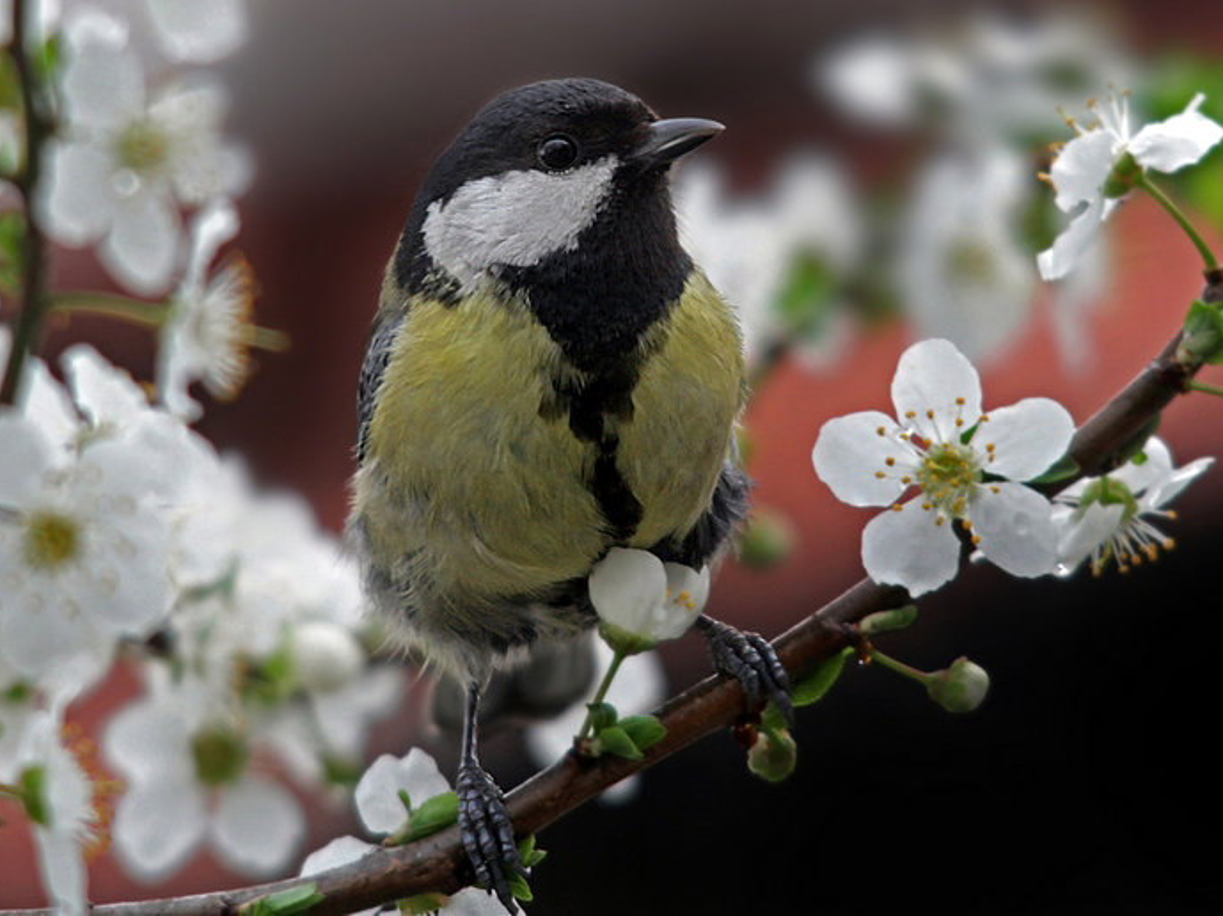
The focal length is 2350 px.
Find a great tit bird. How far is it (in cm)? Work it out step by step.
Pixel: (545, 398)
Edge pixels: (496, 888), (581, 78)
Apparent span = sqrt((581 - 496)^2 + (888 - 78)^2) = 814 px
True span: about 11.4 cm
Distance from the camera = focal length * true span / apparent span = 2350 * 11.4 / 814 = 32.9 cm
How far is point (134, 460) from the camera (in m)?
0.26
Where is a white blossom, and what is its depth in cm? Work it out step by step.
Pixel: (135, 157)
Edge pixels: (114, 22), (149, 292)
Apparent span = sqrt((149 - 114)^2 + (292 - 22)^2) = 272 px
True span: about 3.3 cm
Distance from the camera = focal length * true span / apparent span = 2350 * 3.3 / 272 = 28.5 cm
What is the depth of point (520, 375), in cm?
32.0
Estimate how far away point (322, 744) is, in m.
0.33
